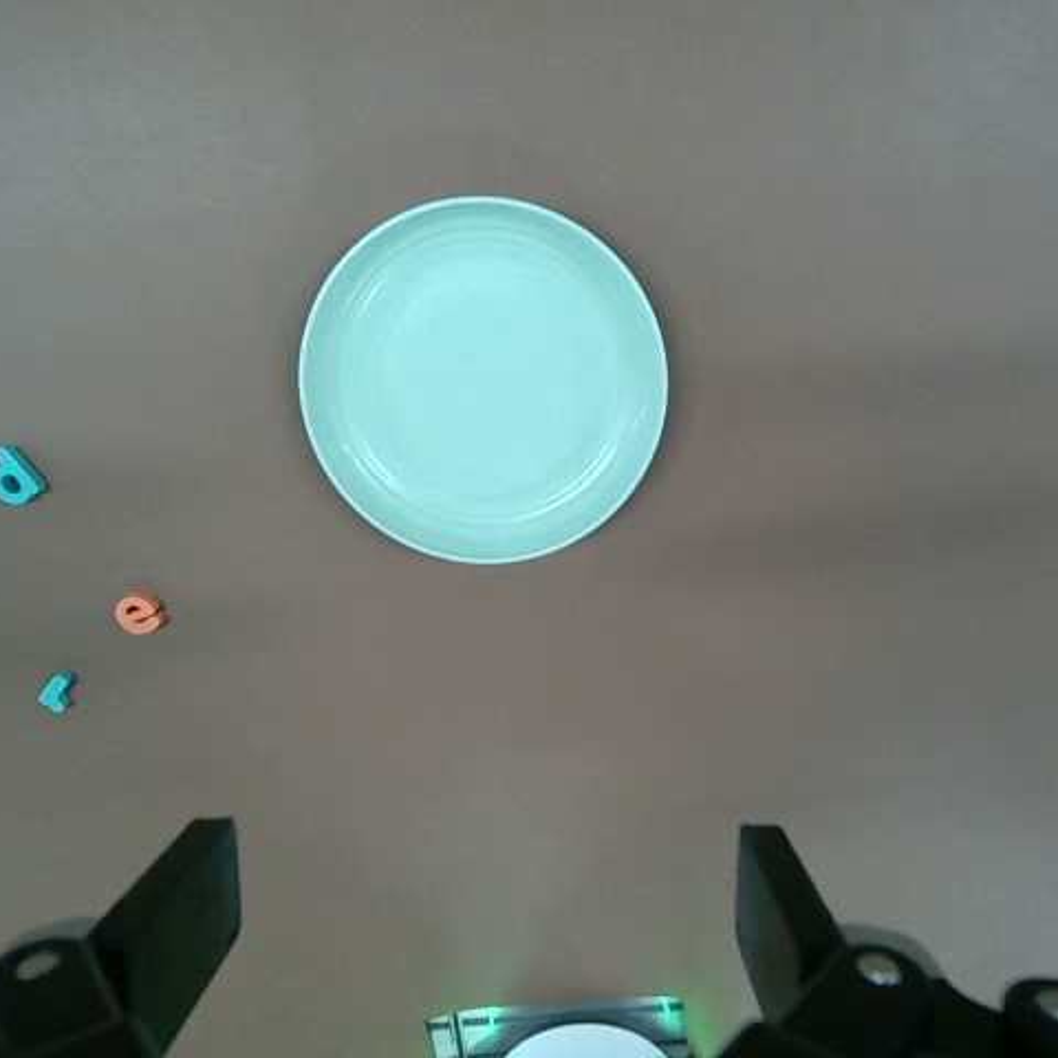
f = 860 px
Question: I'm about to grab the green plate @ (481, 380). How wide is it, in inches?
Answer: 7.9

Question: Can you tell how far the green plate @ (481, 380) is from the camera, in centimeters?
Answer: 47.9

